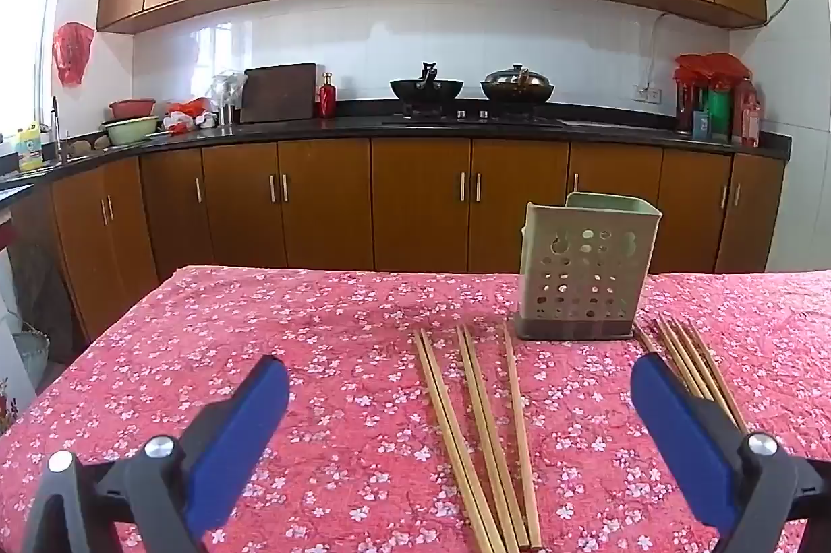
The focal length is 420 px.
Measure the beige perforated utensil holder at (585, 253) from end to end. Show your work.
True span ~ 15.3 cm
Edge pixels: (583, 338), (594, 193)
Span in the image = sqrt((594 - 583)**2 + (338 - 193)**2) = 145 px
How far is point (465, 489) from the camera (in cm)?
23.3
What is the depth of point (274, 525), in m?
0.190
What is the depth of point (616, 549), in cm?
18.4
